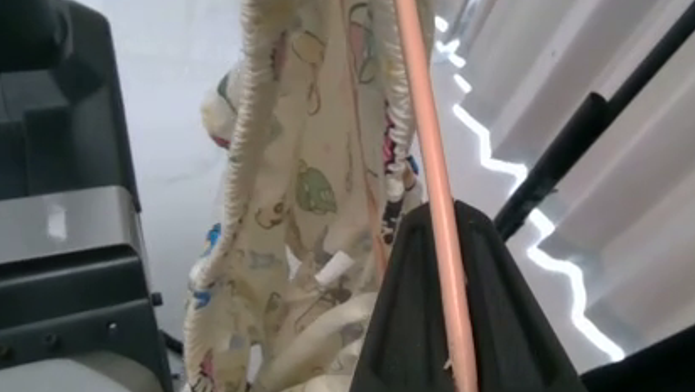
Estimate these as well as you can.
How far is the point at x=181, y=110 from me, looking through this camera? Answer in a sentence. The depth is 1.36 m.
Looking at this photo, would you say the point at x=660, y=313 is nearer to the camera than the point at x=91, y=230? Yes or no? no
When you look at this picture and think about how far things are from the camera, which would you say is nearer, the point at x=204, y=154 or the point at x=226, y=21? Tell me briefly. The point at x=204, y=154.
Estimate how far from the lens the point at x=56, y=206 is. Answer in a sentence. I'd estimate 0.38 m.
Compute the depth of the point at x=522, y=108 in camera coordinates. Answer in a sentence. Its depth is about 1.60 m.
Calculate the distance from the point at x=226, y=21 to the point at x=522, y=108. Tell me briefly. Roughly 0.89 m.
